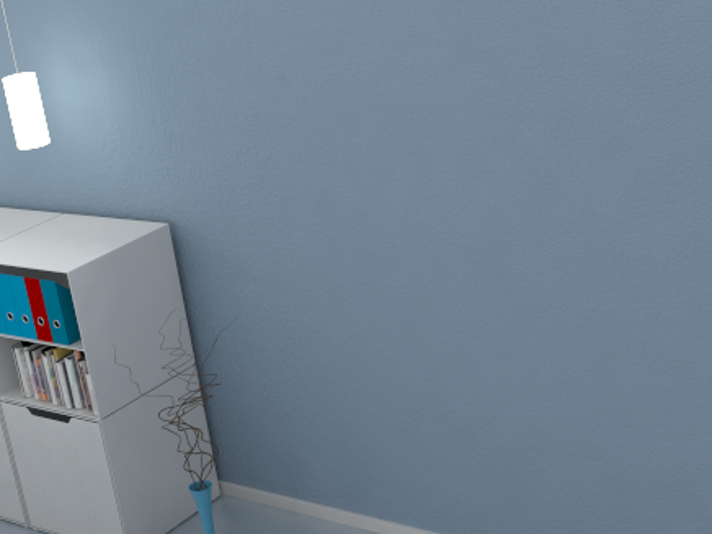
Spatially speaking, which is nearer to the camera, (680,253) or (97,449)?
(680,253)

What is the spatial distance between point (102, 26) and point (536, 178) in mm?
1787

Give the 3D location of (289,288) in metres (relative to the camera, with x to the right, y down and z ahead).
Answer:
(-0.24, 0.08, 5.13)

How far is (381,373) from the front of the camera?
5.01m

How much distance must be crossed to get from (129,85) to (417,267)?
1.31 m

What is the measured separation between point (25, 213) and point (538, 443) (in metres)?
2.31

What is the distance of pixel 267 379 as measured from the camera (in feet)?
17.6

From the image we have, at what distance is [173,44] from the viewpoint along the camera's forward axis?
5047mm

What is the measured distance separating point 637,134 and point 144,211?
206cm

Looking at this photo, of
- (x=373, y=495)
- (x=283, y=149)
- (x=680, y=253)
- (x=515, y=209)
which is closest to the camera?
(x=680, y=253)

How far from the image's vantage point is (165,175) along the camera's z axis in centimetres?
530

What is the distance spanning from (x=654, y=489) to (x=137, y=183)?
86.3 inches

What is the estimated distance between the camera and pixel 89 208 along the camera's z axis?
561 centimetres

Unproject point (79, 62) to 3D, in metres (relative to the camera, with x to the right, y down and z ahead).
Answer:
(-1.03, -0.76, 5.36)

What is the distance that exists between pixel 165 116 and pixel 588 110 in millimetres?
1676

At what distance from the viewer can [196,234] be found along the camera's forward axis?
5310 millimetres

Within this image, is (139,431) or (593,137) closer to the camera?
(593,137)

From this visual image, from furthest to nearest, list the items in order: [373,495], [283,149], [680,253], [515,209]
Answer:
[373,495] > [283,149] > [515,209] > [680,253]

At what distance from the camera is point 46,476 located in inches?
215

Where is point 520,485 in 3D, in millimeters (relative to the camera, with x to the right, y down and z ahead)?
(544, 728, 4821)

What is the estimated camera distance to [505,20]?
4.25 m

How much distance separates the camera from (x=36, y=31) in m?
5.44

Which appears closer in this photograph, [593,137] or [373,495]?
[593,137]
